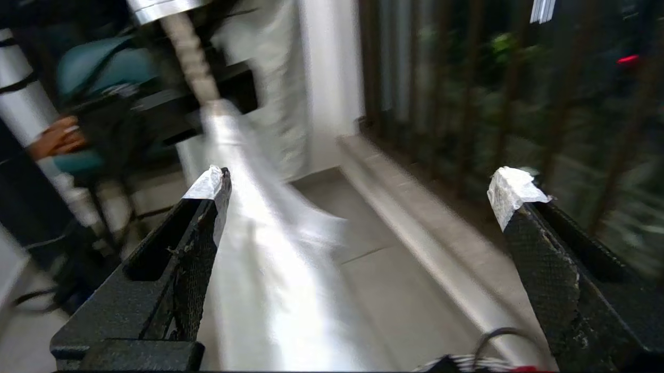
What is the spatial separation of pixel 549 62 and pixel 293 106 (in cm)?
64.5

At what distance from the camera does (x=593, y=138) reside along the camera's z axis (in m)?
0.603

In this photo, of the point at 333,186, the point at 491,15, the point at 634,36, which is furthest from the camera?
the point at 333,186

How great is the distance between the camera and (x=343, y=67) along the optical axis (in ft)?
4.780

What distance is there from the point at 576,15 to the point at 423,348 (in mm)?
850

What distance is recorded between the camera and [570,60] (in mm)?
602

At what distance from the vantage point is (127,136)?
40.50 inches

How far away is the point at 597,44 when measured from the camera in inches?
21.78

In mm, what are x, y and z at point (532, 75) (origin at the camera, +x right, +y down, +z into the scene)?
(403, -223, 687)

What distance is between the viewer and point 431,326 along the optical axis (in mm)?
1008

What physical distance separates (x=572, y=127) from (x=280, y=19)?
680mm

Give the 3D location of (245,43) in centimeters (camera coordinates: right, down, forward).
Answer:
(-21.6, -35.4, 85.4)

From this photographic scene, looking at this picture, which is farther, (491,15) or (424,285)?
(424,285)

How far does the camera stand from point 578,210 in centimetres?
67.4

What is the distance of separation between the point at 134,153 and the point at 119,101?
15.9cm

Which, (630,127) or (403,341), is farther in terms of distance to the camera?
(403,341)

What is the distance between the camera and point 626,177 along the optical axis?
56.7cm
